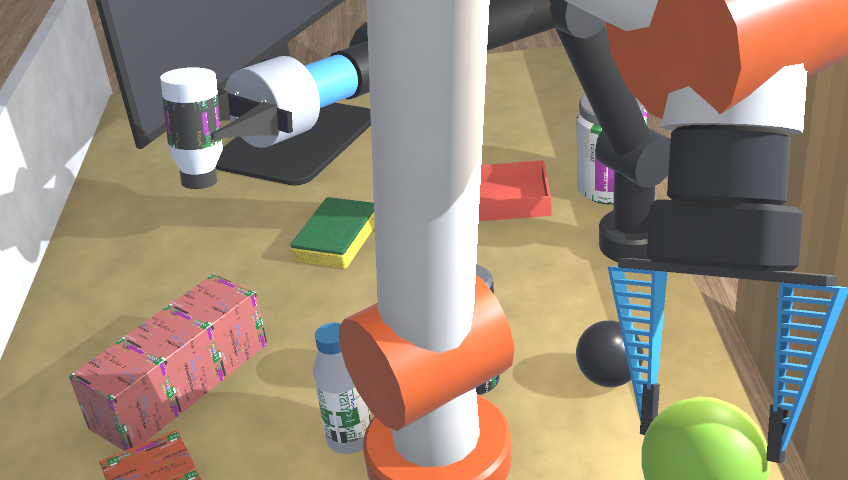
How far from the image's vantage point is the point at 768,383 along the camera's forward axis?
1938mm

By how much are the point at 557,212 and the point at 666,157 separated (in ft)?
0.67

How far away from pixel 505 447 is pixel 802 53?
0.50m

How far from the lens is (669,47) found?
60.7 cm

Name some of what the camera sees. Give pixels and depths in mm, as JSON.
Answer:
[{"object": "bottle", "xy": [192, 124], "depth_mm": 848}, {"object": "sponge", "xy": [334, 233], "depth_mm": 1303}]

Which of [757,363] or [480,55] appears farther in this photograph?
[757,363]

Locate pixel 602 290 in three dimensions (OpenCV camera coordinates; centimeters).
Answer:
(20.2, 5.7, 120.7)

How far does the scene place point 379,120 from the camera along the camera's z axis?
29.27 inches

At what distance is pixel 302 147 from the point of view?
1.53 metres

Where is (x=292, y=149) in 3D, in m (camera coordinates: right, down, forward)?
(-0.188, -0.129, 1.524)

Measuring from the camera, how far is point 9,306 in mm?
1245

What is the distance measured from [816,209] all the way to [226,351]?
94.8cm

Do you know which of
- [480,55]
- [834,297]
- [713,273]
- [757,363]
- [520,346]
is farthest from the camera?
[757,363]

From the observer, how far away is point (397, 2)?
0.67 meters

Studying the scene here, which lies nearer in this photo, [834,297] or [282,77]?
[834,297]

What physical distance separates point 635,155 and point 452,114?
0.48 meters

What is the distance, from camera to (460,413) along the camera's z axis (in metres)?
0.94

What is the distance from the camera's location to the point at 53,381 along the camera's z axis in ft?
3.81
